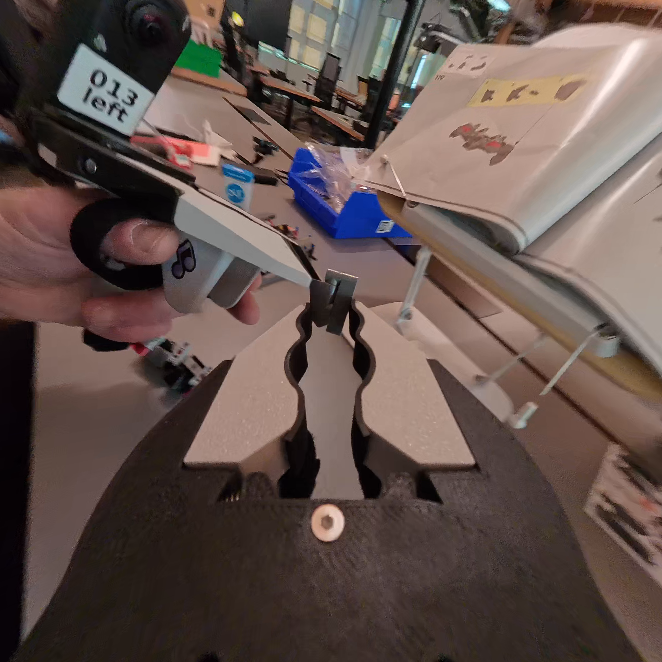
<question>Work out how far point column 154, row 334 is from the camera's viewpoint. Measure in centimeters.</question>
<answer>18.3</answer>
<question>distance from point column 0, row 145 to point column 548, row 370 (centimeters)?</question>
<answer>259.2</answer>
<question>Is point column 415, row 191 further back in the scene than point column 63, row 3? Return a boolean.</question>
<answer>True</answer>
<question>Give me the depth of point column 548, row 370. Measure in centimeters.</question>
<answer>46.4</answer>
